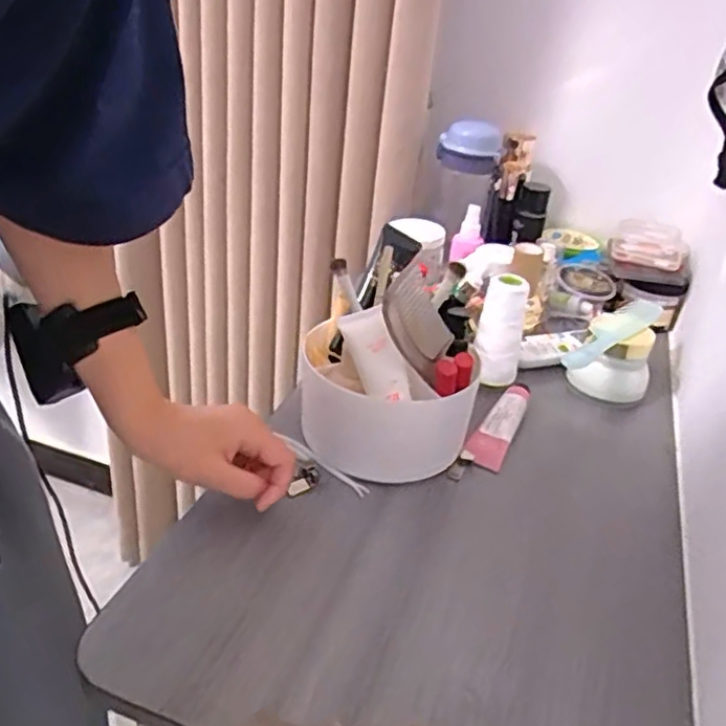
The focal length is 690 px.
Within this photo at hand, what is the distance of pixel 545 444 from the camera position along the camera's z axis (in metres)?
0.622

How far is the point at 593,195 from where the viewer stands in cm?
91.6

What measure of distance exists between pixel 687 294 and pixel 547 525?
0.427 m

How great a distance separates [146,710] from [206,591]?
8.5 centimetres

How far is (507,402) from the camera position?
0.641 meters

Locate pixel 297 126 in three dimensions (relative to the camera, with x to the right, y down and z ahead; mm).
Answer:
(-84, -299, 887)

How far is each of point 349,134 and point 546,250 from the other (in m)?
0.291

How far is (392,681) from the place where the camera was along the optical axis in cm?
39.7

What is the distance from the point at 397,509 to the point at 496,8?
0.766 metres

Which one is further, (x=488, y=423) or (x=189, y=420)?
(x=488, y=423)

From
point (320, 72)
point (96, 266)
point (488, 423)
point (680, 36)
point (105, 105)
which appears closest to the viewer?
point (105, 105)

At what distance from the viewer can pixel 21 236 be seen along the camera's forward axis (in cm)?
43.1

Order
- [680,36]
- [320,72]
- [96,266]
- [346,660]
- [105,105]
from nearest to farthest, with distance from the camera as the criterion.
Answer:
[105,105] < [346,660] < [96,266] < [680,36] < [320,72]

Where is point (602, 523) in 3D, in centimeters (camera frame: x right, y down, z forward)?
(19.1, 12.8, 54.0)

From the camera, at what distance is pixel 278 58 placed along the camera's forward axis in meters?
0.859

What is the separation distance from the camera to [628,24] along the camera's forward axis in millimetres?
799

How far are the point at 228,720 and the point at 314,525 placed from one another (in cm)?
16.3

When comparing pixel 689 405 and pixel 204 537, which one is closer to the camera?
pixel 204 537

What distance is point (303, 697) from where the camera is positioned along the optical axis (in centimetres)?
38.1

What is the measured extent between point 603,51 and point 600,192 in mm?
164

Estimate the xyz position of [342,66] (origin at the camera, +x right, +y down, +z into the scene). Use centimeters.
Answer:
(-2.5, -35.5, 84.4)

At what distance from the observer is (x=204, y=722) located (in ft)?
1.204

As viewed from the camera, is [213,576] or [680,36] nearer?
[213,576]
